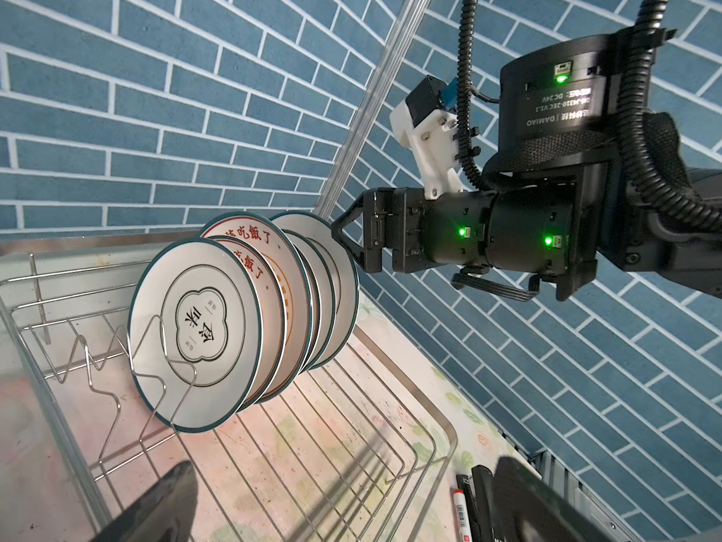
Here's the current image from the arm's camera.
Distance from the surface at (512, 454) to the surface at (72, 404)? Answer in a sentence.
The direct distance between the surface at (72, 404) and the surface at (512, 454) works out to 67.4 centimeters.
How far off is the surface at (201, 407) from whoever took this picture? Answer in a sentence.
Measured from the camera, the surface at (201, 407) is 28.4 centimeters away.
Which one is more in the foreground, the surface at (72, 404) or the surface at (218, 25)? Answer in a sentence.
Of the two, the surface at (72, 404) and the surface at (218, 25), the one nearest the camera is the surface at (72, 404).
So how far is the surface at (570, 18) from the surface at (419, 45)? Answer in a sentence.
The segment joining the surface at (570, 18) and the surface at (419, 45) has a length of 25.8 centimeters.
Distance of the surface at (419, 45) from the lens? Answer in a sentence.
The surface at (419, 45) sits 67.0 centimeters from the camera.
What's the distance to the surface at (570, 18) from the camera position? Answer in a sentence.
The surface at (570, 18) is at a depth of 53.8 centimeters.
